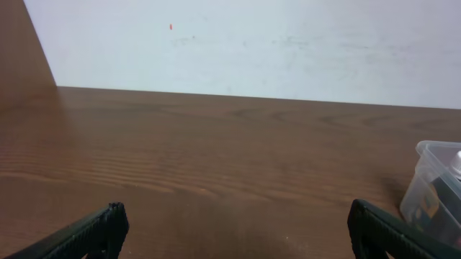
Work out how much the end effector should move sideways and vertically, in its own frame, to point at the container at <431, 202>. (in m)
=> right: 0.214 meters / down: 0.107 meters
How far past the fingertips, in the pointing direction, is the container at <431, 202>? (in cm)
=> 11.8 centimeters
